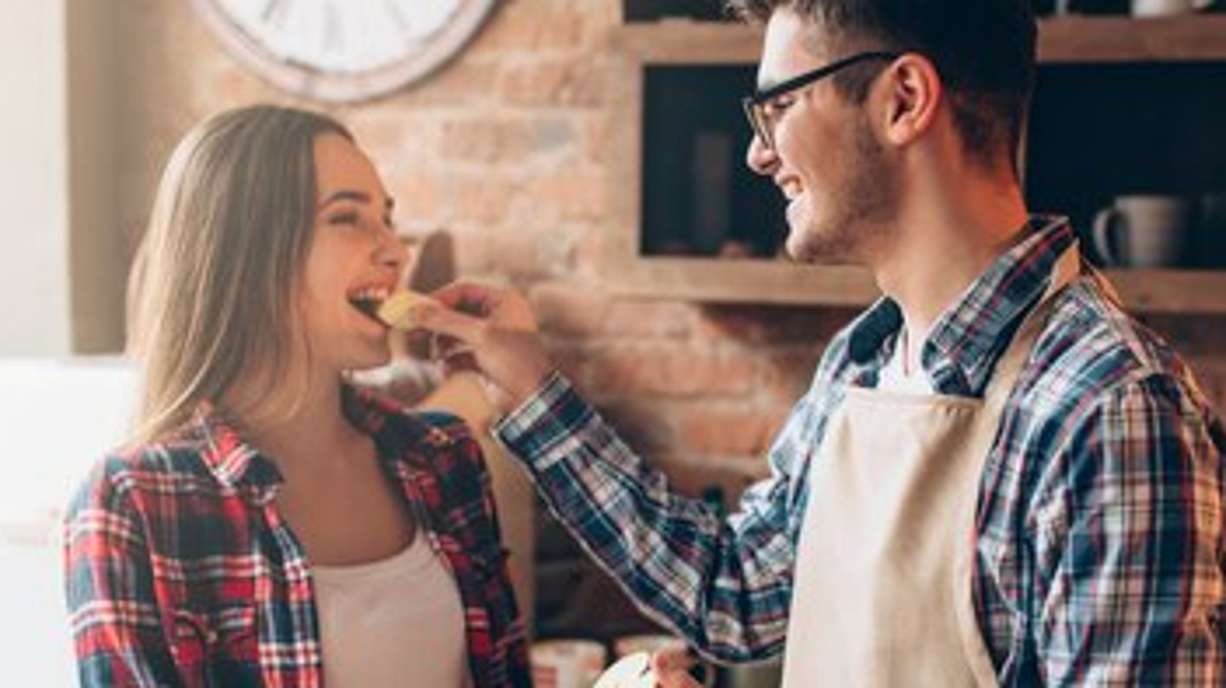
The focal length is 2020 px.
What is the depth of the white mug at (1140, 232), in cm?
282.4
